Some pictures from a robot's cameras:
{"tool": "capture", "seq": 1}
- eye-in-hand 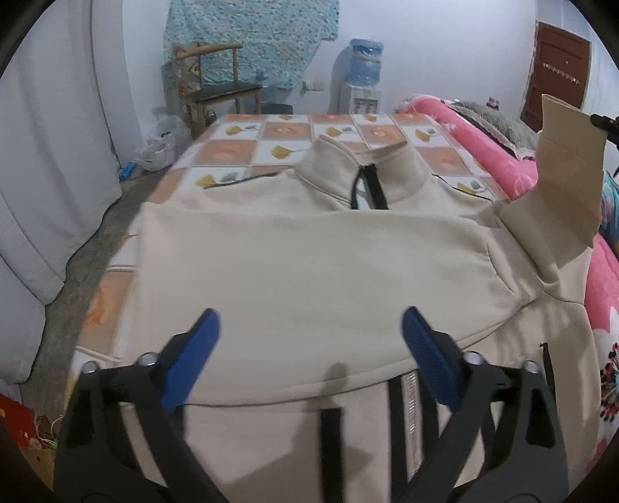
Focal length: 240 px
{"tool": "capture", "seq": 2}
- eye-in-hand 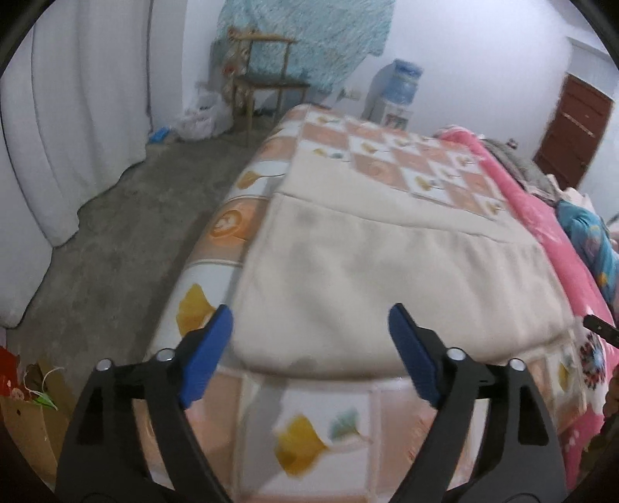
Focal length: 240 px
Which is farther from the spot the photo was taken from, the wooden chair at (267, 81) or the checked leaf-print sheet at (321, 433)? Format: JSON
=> {"estimate": "wooden chair"}
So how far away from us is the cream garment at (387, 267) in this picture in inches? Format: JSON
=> {"estimate_in": 8.0}
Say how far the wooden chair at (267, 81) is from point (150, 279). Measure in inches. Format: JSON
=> {"estimate_in": 46.8}
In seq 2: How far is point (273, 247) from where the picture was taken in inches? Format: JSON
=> {"estimate_in": 7.9}
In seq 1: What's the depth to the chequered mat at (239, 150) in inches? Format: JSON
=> {"estimate_in": 14.1}
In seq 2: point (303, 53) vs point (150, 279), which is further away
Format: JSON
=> {"estimate": "point (303, 53)"}
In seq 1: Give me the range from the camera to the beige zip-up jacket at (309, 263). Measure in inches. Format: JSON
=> {"estimate_in": 8.1}
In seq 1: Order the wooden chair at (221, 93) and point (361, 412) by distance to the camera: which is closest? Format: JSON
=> {"estimate": "point (361, 412)"}
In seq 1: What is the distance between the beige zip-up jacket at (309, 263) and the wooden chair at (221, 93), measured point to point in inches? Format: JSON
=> {"estimate_in": 51.1}
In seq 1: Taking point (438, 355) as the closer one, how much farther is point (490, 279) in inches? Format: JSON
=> {"estimate_in": 4.7}
